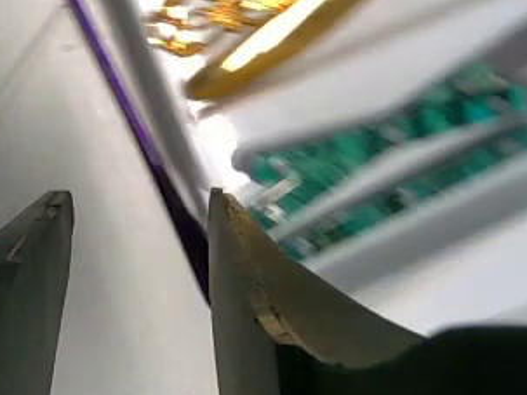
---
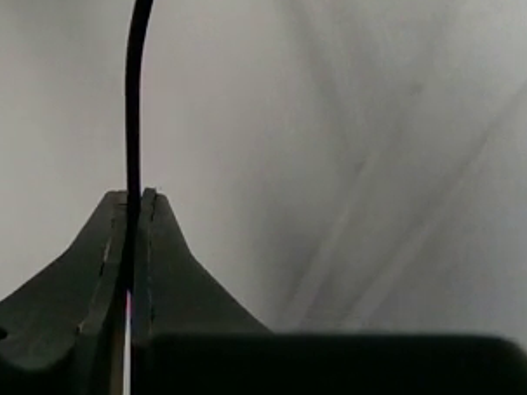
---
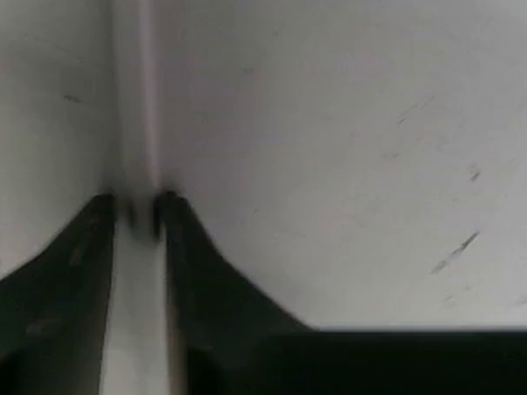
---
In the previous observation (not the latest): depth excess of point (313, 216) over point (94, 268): 0.188 m.
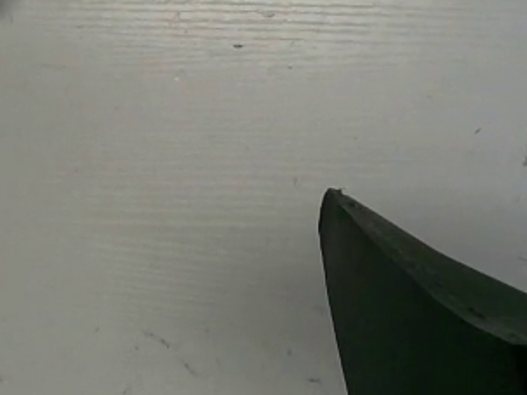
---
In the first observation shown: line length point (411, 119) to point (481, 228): 0.068 m.
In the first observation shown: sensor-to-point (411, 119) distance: 0.271 m.
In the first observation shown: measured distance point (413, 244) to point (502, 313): 0.055 m.
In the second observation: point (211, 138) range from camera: 0.298 m.
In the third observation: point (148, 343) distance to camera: 0.183 m.
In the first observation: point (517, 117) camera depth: 0.290 m.
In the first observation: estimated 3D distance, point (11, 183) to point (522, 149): 0.202 m.
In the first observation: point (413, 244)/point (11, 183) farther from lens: Point (413, 244).
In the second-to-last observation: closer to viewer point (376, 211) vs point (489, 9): Point (489, 9).
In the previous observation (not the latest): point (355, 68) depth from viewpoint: 0.131 m.
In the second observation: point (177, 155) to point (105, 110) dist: 0.044 m.
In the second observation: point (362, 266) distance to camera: 0.282 m.
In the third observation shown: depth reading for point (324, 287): 0.175 m.
